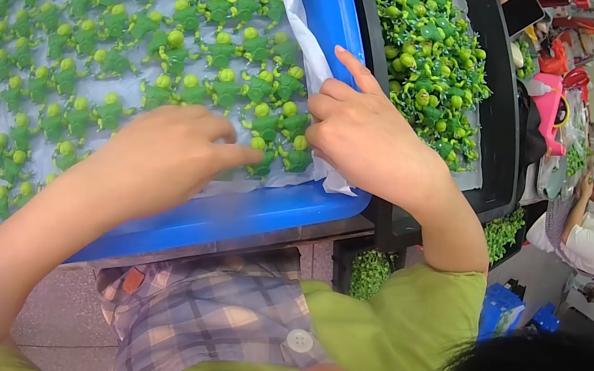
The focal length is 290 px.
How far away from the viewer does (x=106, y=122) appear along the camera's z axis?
0.751 ft

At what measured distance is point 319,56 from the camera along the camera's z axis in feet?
0.822

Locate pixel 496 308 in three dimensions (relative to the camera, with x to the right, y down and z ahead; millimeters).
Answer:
(1474, 792, 1557)

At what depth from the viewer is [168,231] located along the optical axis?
213mm

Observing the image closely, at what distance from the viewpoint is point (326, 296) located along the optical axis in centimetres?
30.3

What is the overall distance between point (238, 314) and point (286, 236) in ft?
0.429

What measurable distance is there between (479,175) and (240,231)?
43.6cm

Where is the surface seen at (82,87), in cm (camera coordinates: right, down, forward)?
(-21.5, -11.2, 22.7)

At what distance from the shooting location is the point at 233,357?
18.4 centimetres

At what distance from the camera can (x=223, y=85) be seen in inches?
10.55

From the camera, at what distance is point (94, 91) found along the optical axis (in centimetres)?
23.4

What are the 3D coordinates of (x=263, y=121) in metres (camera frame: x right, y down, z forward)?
(-0.033, -0.066, 0.291)

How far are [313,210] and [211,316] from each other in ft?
0.444

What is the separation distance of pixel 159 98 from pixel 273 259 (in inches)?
11.25

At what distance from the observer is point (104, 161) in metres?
0.146

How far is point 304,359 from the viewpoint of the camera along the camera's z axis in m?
0.210

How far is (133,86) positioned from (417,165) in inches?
10.67
